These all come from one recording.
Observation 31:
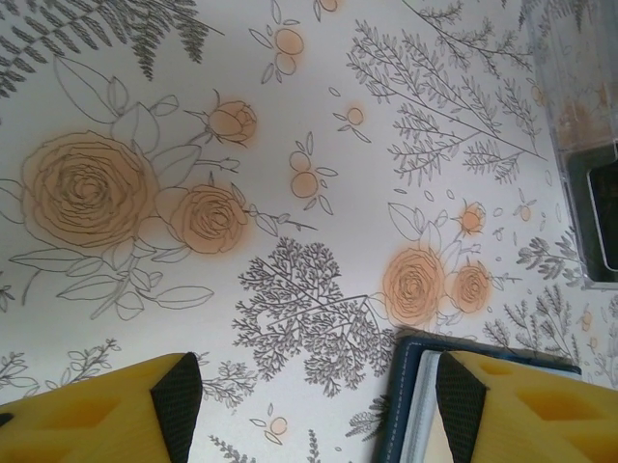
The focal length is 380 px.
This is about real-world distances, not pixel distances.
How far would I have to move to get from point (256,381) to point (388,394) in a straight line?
7.0 cm
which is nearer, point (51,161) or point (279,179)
Point (51,161)
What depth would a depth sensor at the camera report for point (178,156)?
14.0 cm
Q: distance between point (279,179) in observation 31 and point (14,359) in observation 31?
10.9 cm
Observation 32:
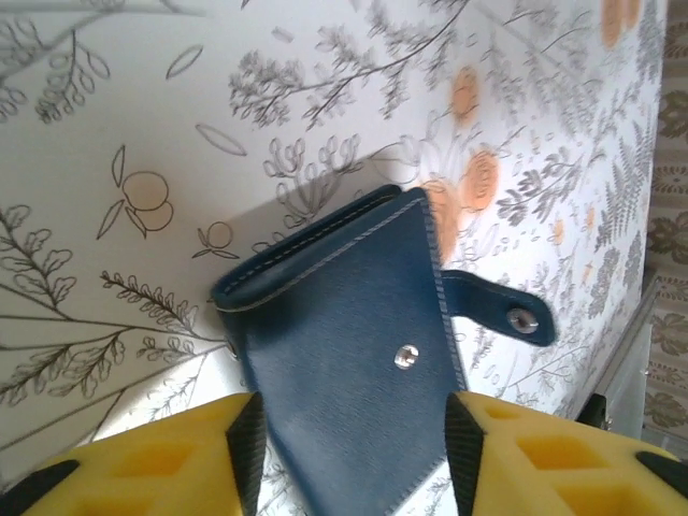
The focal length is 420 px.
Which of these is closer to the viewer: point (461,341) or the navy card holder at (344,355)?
The navy card holder at (344,355)
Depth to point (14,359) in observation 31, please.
11.7 cm
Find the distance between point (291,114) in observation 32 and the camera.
11.4 cm
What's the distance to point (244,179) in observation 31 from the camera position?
15.1 cm
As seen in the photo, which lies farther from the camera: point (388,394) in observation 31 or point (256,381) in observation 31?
Point (388,394) in observation 31
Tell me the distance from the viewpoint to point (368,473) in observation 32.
13.7 cm
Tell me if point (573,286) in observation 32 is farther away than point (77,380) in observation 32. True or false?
True
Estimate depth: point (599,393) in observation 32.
39.7 cm
